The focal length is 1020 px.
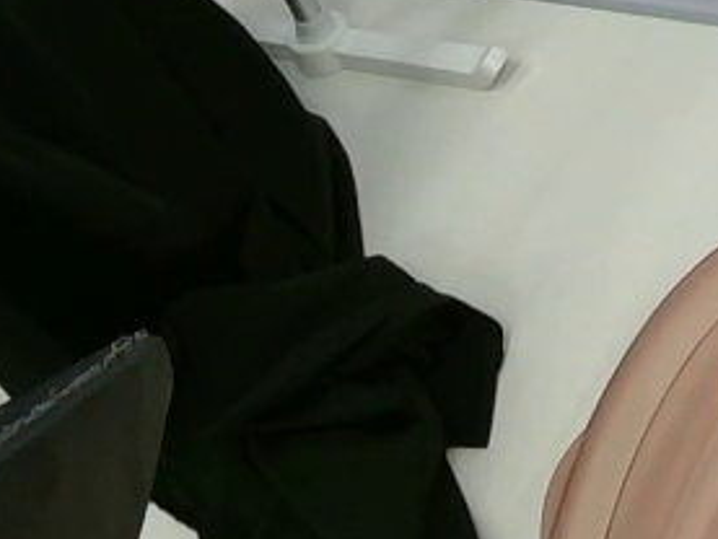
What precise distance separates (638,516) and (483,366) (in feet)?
0.579

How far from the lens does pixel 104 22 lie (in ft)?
2.148

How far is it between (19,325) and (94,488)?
410 millimetres

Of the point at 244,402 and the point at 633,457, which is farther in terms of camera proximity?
the point at 244,402

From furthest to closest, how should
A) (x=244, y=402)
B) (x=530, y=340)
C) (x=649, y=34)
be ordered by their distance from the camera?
(x=649, y=34) → (x=530, y=340) → (x=244, y=402)

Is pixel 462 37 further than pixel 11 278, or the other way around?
pixel 462 37

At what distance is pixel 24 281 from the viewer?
0.516 meters

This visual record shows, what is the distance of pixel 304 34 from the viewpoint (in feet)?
2.810

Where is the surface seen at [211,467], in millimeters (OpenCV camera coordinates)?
(-82, 111, 585)

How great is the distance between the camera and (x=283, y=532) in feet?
1.911

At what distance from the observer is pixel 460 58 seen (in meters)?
0.783

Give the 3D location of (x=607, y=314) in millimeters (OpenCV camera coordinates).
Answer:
(151, 27, 608)

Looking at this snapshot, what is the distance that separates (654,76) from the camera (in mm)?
719

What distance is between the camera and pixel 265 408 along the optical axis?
0.564 meters

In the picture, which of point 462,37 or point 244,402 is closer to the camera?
point 244,402

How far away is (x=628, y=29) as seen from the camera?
2.494ft

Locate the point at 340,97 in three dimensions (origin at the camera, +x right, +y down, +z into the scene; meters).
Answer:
(-0.014, -0.142, 0.836)

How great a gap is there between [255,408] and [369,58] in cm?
37.5

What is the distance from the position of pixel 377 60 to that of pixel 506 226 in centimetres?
22.2

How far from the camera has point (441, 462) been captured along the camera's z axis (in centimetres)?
57.0

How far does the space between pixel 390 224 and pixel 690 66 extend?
0.246 meters

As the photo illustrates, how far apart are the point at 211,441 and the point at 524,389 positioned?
182 mm

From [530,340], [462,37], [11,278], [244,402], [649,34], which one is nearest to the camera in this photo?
[11,278]
